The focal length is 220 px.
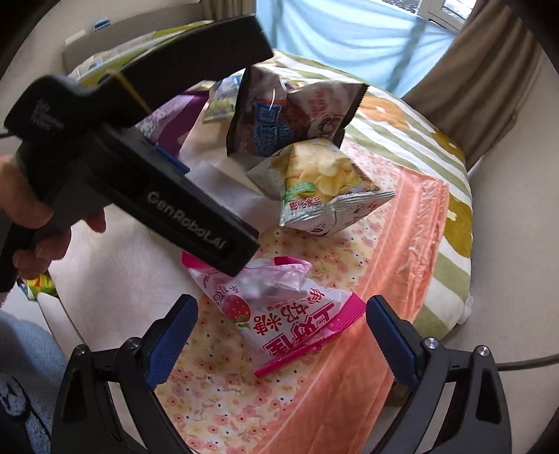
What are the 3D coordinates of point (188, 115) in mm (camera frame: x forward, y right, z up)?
(195, -103, 139)

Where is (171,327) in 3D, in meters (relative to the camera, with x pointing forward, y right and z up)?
(0.080, -0.048, -0.039)

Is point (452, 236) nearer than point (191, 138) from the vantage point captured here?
No

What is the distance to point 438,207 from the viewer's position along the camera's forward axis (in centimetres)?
20.9

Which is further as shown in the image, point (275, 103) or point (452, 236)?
point (452, 236)

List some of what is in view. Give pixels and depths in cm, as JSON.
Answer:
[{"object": "orange floral cloth", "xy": [384, 262], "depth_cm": 20.1}, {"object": "pink strawberry snack bag", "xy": [280, 314], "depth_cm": 13.7}]

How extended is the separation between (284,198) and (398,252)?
0.14 meters

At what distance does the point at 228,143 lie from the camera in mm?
217

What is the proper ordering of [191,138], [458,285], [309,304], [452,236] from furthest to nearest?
[452,236]
[458,285]
[191,138]
[309,304]

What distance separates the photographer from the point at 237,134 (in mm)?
203

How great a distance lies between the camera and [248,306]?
0.14 metres

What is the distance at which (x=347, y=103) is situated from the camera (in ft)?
0.54

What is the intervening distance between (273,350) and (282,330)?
0.65 inches

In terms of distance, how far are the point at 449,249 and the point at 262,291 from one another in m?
0.53

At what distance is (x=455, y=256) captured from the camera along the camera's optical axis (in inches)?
16.37

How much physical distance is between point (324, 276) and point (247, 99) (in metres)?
0.18

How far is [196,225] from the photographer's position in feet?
0.24

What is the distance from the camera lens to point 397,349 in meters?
0.07
